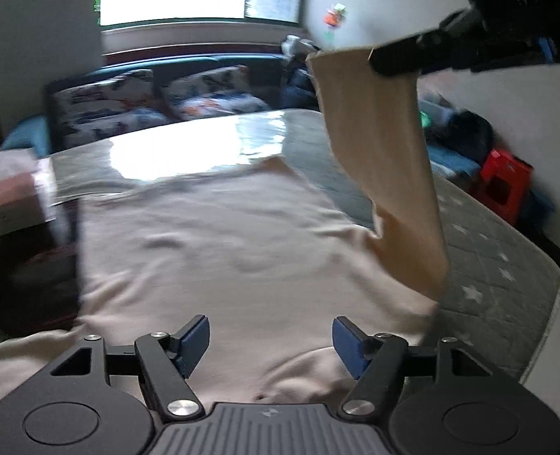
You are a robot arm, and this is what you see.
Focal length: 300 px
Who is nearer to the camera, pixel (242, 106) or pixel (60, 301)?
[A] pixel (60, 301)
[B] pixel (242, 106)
A
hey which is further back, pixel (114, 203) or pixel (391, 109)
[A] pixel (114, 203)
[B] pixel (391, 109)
A
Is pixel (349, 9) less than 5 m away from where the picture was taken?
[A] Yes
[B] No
A
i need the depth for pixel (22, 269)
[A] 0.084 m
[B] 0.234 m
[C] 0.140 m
B
